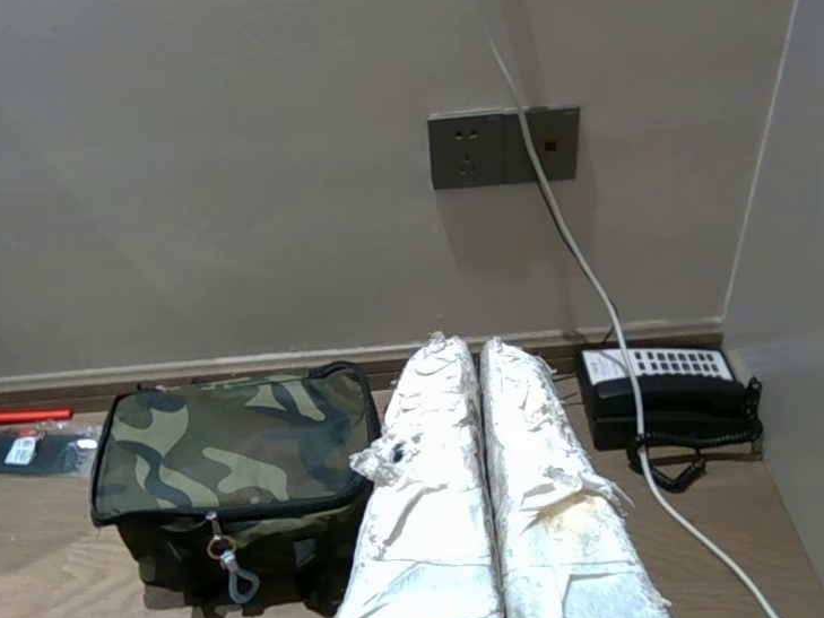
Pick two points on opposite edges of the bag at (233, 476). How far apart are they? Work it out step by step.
Physical size: about 24.8 cm
Opposite edges: (225, 589), (241, 378)
Size in the image = sqrt((241 - 225)^2 + (589 - 378)^2) = 212 px
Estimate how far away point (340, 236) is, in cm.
93.6
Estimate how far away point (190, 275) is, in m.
0.973
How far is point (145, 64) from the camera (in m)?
0.788
